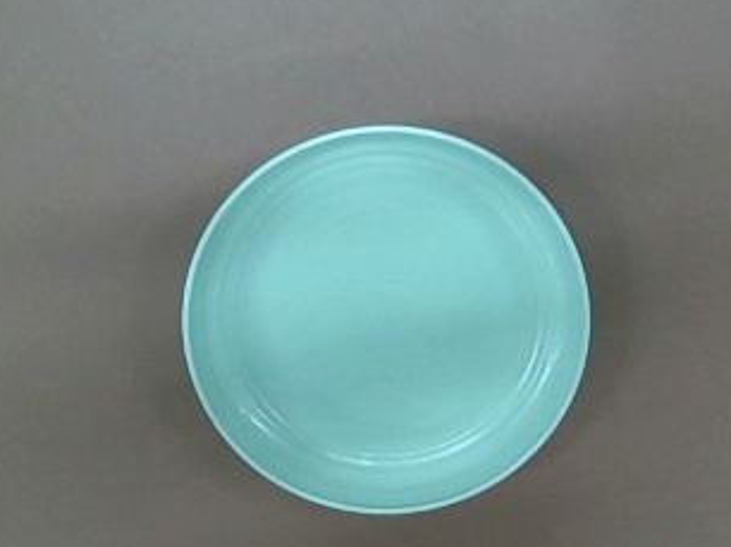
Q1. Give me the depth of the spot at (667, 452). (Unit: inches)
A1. 19.3 inches

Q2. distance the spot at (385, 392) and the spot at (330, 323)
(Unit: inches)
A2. 1.8 inches

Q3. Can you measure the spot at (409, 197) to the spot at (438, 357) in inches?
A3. 3.3 inches

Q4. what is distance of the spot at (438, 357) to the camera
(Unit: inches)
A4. 18.7 inches

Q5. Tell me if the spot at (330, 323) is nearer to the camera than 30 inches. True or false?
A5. true

